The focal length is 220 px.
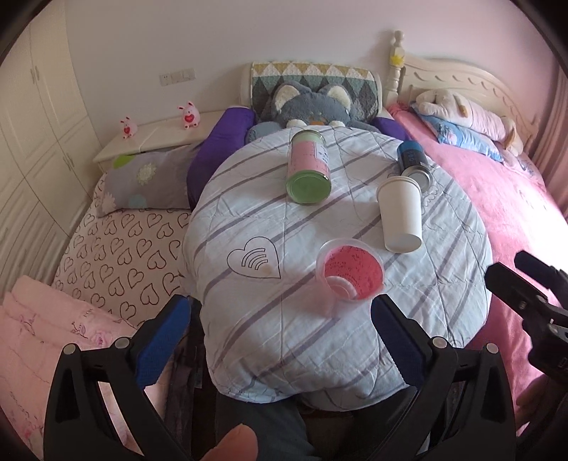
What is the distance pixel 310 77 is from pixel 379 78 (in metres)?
0.41

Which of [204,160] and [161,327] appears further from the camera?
[204,160]

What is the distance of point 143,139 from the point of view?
108.4 cm

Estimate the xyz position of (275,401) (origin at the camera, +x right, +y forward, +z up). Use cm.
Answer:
(-0.8, 31.4, -30.8)

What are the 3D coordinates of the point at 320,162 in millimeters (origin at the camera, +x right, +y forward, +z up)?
(60, 304, 104)

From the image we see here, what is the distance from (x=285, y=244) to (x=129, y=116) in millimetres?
1678

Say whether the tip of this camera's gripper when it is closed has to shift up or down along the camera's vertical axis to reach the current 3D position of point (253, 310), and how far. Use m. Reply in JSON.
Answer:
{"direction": "down", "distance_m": 0.051}

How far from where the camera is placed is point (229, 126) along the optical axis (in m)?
0.82

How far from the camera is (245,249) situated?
0.28 m

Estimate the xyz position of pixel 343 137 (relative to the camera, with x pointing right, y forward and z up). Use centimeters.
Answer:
(15.2, 47.1, 22.9)

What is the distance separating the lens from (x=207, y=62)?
3.107ft

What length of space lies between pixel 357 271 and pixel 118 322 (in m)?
0.63

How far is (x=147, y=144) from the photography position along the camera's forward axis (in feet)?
3.36

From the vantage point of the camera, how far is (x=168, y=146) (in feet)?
3.32

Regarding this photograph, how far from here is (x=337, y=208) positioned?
1.073 feet

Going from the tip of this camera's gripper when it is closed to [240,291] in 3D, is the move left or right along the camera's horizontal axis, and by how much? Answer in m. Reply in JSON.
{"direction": "left", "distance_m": 0.045}

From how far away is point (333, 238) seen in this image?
29.2cm

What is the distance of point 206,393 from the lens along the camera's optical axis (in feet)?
2.18

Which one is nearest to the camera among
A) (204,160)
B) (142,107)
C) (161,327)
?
(161,327)

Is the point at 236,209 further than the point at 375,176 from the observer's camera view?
No

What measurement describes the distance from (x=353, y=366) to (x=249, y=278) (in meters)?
0.16

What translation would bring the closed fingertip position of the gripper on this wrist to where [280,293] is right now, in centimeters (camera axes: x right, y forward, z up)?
(0.1, 11.4, -3.4)

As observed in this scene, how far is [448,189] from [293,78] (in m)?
0.92

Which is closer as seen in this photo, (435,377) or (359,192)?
(435,377)

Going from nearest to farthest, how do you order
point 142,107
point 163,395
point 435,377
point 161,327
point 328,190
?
point 435,377 < point 161,327 < point 328,190 < point 163,395 < point 142,107

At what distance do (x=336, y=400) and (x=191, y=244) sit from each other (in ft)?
1.09

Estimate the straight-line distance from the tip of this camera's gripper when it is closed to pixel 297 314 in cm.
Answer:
11.5
